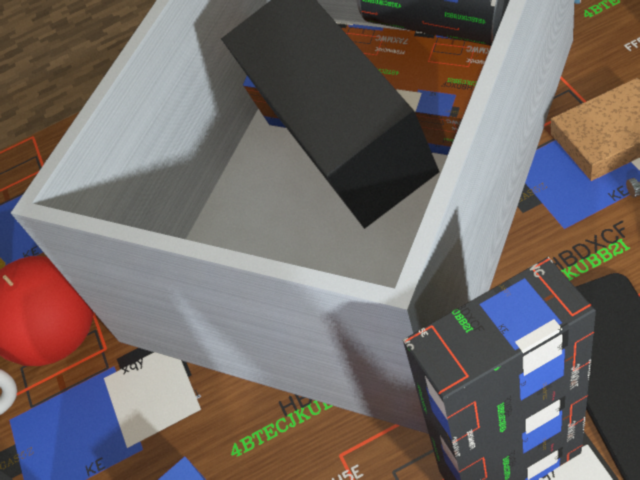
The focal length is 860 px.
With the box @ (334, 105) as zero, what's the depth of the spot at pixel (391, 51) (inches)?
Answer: 4.6 inches
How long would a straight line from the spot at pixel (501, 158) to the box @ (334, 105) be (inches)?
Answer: 4.6 inches
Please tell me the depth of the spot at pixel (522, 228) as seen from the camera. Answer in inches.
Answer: 25.5 inches
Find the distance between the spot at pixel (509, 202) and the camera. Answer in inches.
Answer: 24.7 inches
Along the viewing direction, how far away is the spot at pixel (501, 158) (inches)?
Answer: 22.4 inches
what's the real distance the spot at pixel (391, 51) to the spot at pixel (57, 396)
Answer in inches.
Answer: 14.6 inches
